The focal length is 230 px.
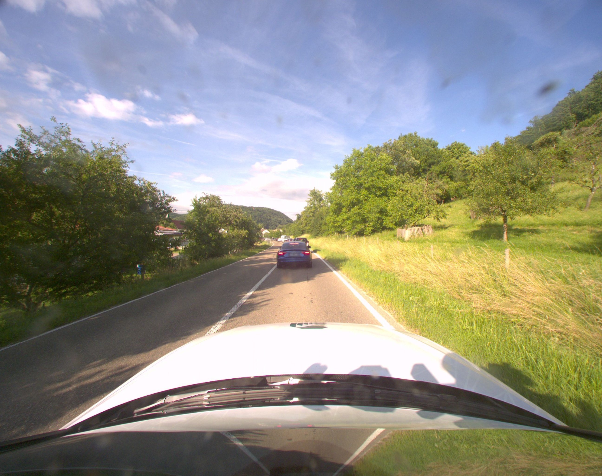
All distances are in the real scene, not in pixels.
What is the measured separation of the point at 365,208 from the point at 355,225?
7.58 ft

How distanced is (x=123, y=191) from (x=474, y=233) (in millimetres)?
20589

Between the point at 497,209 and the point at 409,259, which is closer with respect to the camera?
the point at 409,259

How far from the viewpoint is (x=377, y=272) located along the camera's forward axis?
828cm

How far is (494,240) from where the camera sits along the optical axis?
12.5m

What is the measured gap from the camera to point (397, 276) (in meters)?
7.37

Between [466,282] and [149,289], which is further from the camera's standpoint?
[149,289]

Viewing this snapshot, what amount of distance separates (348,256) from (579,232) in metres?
11.4

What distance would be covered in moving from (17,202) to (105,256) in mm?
2615

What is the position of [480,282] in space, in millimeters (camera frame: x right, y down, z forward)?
(3920, 1016, 5028)

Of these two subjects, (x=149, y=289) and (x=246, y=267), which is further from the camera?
(x=246, y=267)

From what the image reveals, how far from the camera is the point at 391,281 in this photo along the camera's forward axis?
269 inches

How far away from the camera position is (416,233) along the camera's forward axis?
18.9 m

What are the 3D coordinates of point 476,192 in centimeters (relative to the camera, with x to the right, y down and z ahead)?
(914, -233, 1205)

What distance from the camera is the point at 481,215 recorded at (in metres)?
11.9

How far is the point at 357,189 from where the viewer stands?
28.8 meters

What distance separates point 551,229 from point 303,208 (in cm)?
5086

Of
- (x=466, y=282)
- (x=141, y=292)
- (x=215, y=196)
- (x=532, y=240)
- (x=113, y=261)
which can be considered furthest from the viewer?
(x=215, y=196)

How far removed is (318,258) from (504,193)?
1126 centimetres

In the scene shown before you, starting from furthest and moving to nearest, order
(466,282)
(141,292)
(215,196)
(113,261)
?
1. (215,196)
2. (113,261)
3. (141,292)
4. (466,282)

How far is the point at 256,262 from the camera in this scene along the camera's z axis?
14409 mm

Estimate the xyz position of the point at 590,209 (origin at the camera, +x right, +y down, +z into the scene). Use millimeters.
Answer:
(17398, -1640, 13741)

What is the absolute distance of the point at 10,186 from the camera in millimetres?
5915
